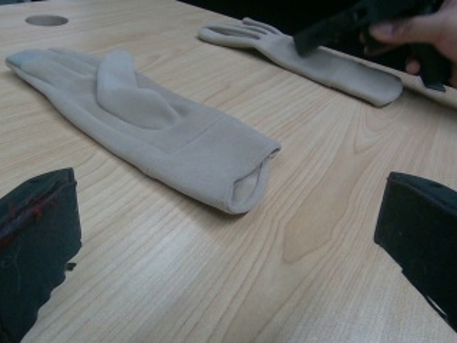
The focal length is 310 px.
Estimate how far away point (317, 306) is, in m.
0.136
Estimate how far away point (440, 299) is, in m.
0.071
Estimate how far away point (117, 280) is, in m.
0.134
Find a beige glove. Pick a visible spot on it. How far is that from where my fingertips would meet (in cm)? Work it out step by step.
Where the fingertips would meet: pixel (225, 192), depth ~ 11.4 cm
Beige glove: pixel (366, 82), depth ~ 32.0 cm
Forward = object depth - fingertip depth = 32.0 - 11.4 = 20.6 cm
Right of the fingertips ~ 16.4 cm
Down from the fingertips ~ -10.0 cm
Straight-line distance = sqrt(forward**2 + right**2 + down**2) = sqrt(20.6**2 + 16.4**2 + (-10.0)**2) = 28.2 cm
